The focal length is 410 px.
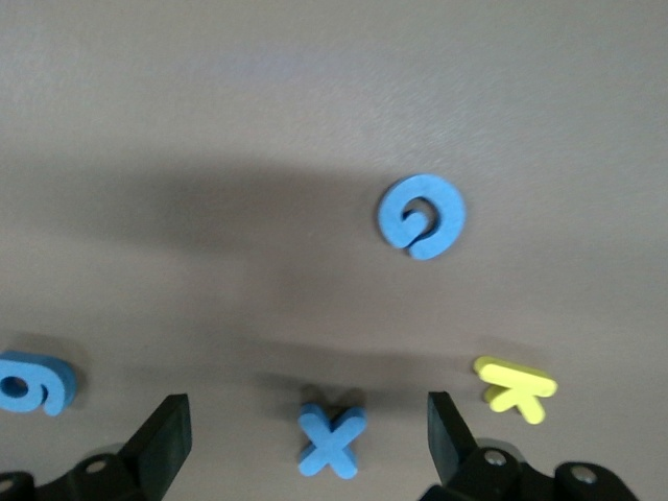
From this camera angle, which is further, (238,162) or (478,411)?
(478,411)

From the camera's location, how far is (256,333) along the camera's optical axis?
170mm

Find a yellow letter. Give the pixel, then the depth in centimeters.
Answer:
[514,388], 16.6 centimeters

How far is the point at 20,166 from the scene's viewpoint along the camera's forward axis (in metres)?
0.155

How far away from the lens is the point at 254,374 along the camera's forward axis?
17.3 cm

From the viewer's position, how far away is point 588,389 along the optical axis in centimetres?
17.5

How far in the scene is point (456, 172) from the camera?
156mm

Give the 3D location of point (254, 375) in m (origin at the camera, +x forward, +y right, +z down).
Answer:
(0.174, -0.035, 0.053)

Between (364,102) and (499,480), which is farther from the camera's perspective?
(364,102)

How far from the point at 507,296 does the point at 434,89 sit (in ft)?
0.288

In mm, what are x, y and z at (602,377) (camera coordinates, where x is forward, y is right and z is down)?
(173, 115, 54)

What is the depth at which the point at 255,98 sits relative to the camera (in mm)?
151

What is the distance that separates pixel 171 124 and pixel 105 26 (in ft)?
0.132

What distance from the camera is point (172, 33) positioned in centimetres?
14.6

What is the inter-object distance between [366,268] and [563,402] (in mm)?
106

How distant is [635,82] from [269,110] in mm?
137

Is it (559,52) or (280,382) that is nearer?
(559,52)

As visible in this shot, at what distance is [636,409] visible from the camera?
177 millimetres
